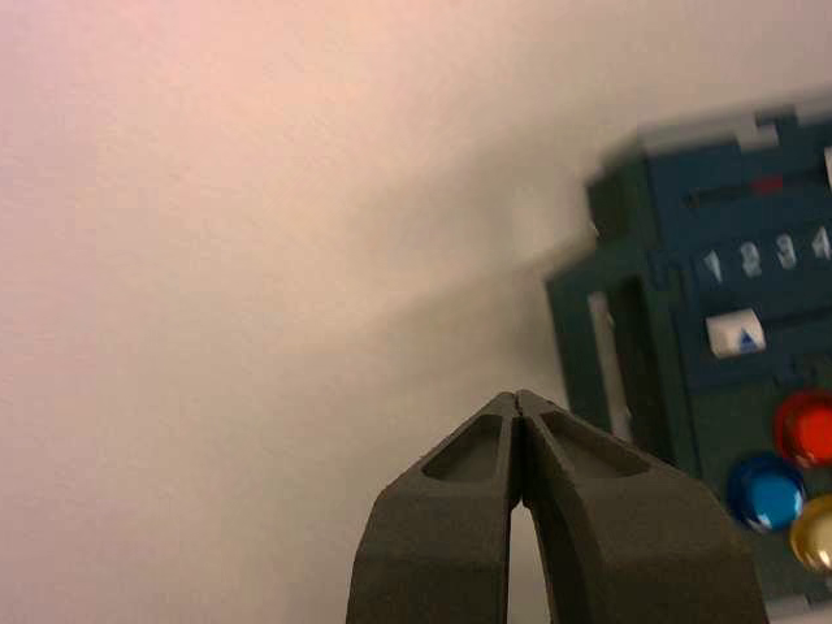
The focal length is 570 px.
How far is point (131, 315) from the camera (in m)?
0.326
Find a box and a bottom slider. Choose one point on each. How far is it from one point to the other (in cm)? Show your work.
Box: pixel (671, 312), depth: about 23.7 cm
Bottom slider: pixel (736, 336), depth: about 23.5 cm
Gap in the image plane: about 2.9 cm
Depth gap = 23.7 - 23.5 = 0.2 cm
Total distance = sqrt(gap in the image plane^2 + depth gap^2) = sqrt(2.9^2 + 0.2^2) = 2.9 cm
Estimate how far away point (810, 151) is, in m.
0.233
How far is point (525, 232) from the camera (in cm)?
32.2
